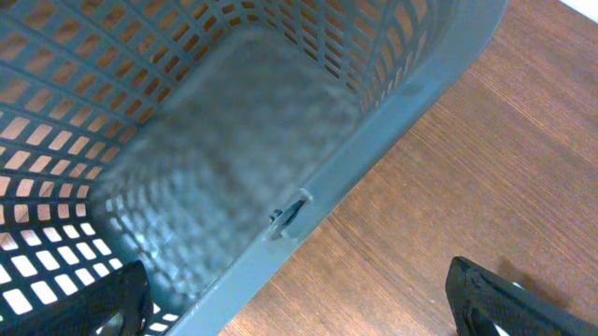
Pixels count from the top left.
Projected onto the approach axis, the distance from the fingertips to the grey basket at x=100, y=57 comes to 242 mm.
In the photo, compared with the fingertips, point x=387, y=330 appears lower.
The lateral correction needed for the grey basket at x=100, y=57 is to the left.
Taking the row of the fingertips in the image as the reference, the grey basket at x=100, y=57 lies above it.
